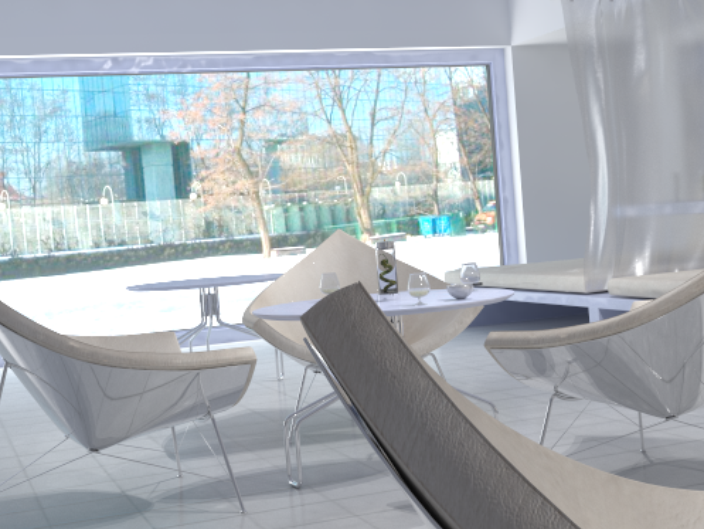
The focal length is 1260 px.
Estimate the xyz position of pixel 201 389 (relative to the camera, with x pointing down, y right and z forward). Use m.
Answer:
(0.34, -0.41, 3.47)

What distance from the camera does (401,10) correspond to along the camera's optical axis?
29.8ft

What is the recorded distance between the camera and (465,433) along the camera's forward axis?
723mm

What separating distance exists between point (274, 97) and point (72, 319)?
2.46 metres

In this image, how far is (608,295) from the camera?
6460 mm

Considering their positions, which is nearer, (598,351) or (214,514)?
(598,351)

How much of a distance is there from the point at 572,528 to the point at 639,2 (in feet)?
20.3

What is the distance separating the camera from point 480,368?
6.31 meters

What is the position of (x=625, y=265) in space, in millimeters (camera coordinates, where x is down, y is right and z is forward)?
(8, 1439, 6531)

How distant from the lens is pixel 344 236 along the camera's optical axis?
5.27 metres

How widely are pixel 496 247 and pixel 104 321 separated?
11.5ft

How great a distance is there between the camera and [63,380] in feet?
11.2

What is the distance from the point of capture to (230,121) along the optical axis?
414 inches

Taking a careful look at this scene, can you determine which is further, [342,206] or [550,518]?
[342,206]

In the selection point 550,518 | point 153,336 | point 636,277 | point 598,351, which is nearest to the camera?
point 550,518

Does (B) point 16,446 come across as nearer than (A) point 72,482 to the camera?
No

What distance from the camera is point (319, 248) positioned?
5228 millimetres

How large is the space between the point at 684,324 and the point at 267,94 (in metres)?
7.81

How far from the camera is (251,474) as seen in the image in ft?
13.5

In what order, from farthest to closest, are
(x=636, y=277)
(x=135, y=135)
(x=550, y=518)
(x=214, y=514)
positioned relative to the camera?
1. (x=135, y=135)
2. (x=636, y=277)
3. (x=214, y=514)
4. (x=550, y=518)

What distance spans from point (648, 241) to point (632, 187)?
0.30m

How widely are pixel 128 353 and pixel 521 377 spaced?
1055mm

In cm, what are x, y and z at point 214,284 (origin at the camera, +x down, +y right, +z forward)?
(10, -66, 615)
